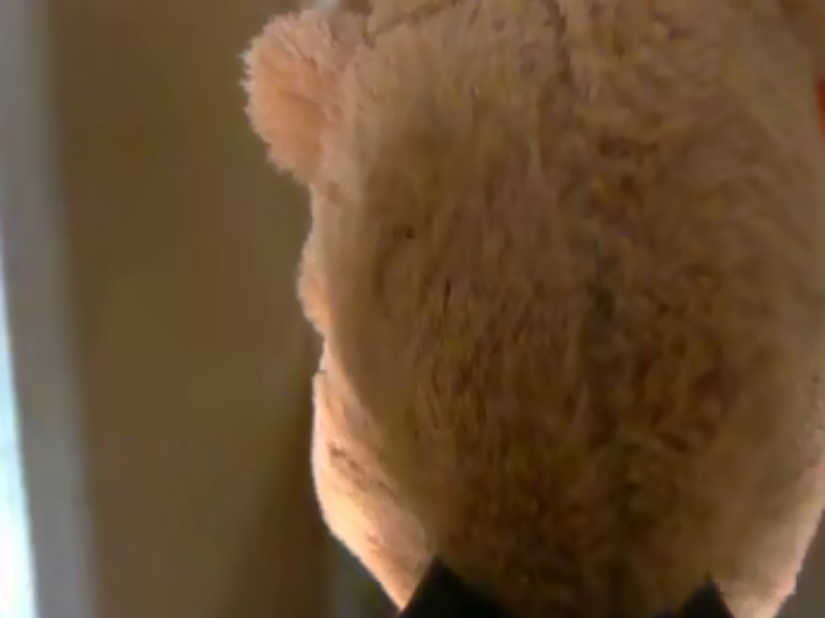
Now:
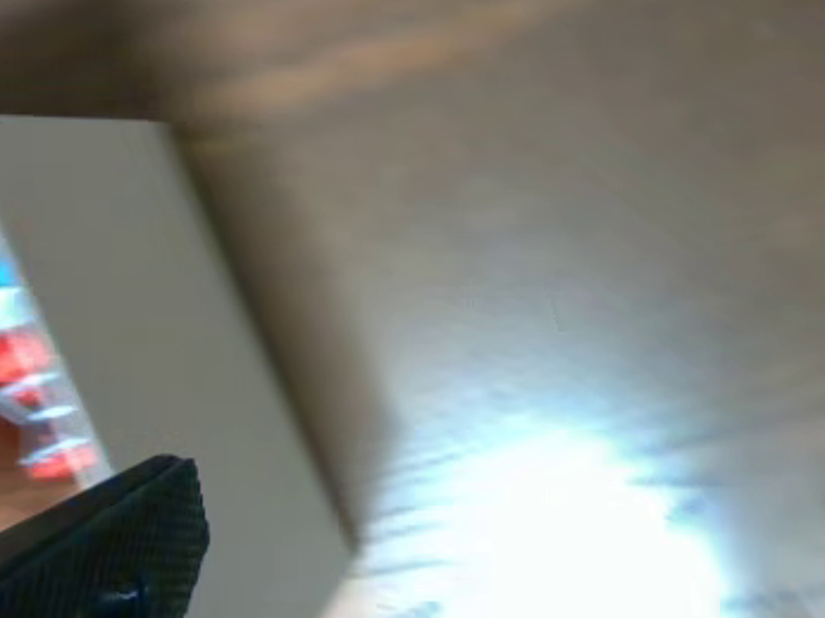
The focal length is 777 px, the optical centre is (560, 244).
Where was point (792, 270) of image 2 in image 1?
out of view
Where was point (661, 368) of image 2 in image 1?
out of view
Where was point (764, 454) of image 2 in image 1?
out of view
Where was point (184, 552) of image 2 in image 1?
on the gripper
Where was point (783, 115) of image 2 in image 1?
out of view
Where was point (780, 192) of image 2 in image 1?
out of view
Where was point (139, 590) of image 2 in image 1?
on the gripper
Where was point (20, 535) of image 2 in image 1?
on the gripper
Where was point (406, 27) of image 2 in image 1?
out of view
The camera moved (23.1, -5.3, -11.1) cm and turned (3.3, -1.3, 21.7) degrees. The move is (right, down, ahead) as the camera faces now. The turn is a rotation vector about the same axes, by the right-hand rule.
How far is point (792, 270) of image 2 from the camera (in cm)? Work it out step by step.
Match in image 1: out of view, so can't triangulate
Estimated depth ≈ 27.6 cm
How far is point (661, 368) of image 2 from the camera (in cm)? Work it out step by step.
Match in image 1: out of view, so can't triangulate
Estimated depth ≈ 28.4 cm
